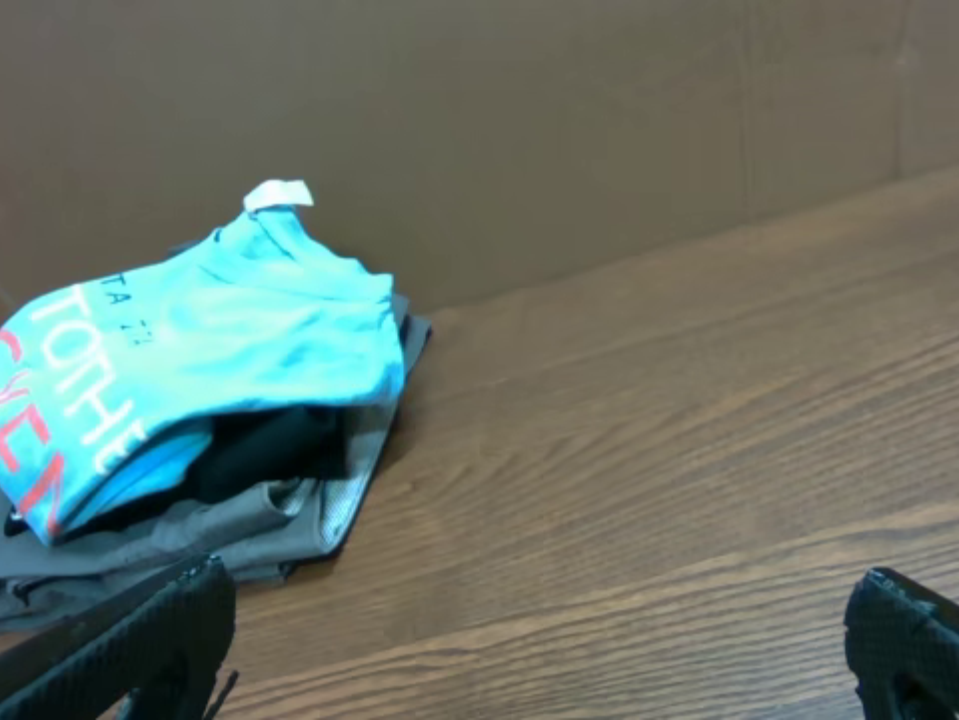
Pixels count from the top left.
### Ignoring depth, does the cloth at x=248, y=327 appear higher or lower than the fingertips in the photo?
The cloth at x=248, y=327 is higher in the photo.

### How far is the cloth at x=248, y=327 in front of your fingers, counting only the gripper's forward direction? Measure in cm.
28.6 cm from the fingertips.

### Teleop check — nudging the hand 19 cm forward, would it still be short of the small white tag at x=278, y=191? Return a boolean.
True

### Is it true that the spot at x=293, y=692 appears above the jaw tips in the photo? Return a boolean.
False.

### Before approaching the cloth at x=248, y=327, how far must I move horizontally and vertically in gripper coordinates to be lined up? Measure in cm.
It's 17.8 cm to the left and 7.9 cm down in the gripper's frame.

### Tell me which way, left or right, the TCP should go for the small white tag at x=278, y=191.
Looks like left.

